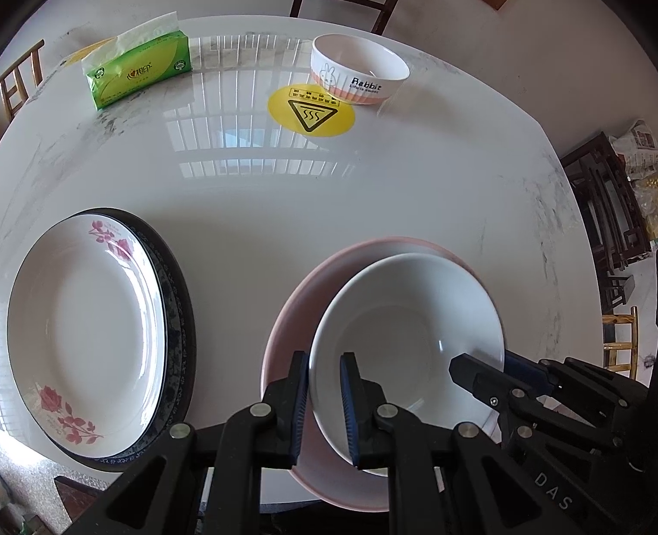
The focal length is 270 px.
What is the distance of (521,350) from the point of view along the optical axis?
0.808 feet

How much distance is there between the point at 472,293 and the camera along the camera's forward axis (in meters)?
0.136

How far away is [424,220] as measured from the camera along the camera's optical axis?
0.250 metres

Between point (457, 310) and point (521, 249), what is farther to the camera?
point (521, 249)

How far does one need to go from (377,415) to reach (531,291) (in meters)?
0.331

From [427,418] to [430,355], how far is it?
0.141 feet

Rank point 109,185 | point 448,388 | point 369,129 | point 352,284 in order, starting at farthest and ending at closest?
point 369,129 → point 109,185 → point 448,388 → point 352,284

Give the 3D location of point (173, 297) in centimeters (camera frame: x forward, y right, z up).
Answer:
(14.0, -9.4, -1.7)

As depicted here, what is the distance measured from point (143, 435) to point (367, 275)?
159mm

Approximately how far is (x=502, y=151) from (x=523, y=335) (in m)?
0.310

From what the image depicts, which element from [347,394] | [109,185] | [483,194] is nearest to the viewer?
[347,394]

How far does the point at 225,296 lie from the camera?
18.2 cm

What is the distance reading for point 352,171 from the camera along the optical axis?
24.4 centimetres

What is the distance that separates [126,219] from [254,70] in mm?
253

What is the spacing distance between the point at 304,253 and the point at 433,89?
0.382 meters

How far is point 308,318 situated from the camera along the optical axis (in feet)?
0.395

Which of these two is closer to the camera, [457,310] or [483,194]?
[457,310]

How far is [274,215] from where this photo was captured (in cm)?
21.0

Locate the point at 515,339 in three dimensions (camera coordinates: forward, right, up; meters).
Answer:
(0.248, 0.222, -0.080)

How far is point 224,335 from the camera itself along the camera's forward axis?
17.4 centimetres

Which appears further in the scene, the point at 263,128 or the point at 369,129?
the point at 369,129

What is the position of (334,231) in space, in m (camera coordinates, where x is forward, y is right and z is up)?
(0.220, 0.005, 0.030)

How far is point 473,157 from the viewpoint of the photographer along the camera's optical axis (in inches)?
12.41
